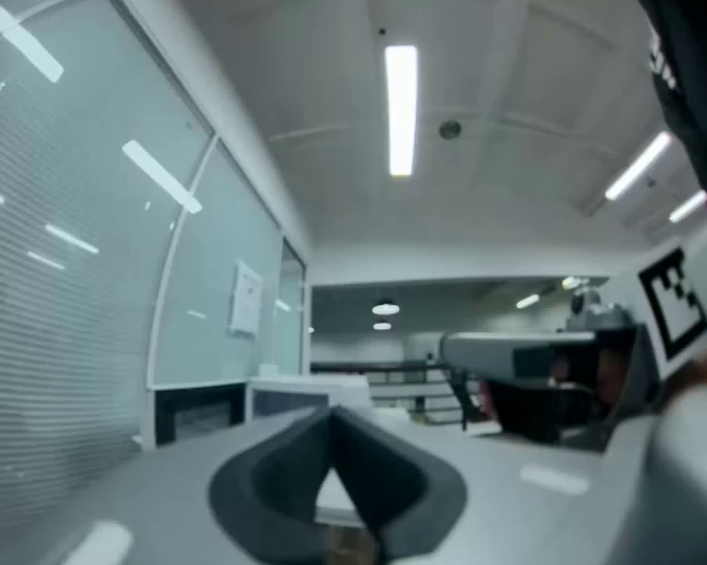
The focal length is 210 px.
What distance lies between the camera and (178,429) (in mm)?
345

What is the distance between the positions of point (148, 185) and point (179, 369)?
832mm

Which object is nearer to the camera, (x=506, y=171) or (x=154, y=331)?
(x=154, y=331)

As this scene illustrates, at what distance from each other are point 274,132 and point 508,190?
366.5cm

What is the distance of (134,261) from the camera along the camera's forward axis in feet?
1.891

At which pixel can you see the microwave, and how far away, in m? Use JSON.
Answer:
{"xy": [291, 396], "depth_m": 0.827}

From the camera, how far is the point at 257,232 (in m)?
1.584

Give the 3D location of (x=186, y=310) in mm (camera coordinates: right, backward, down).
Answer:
(-790, -835, 120)

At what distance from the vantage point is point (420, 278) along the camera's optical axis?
2.857 metres

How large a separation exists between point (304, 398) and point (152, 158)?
1258mm

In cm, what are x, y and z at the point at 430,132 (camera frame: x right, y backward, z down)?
(96.0, -230.3, -181.3)

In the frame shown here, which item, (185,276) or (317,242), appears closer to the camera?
(185,276)

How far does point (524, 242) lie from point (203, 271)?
156.17 inches

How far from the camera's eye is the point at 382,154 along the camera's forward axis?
2579mm

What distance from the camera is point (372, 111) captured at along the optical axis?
1910 millimetres

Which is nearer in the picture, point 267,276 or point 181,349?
point 181,349

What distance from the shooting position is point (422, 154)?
262.9 centimetres

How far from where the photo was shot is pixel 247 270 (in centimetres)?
139.8
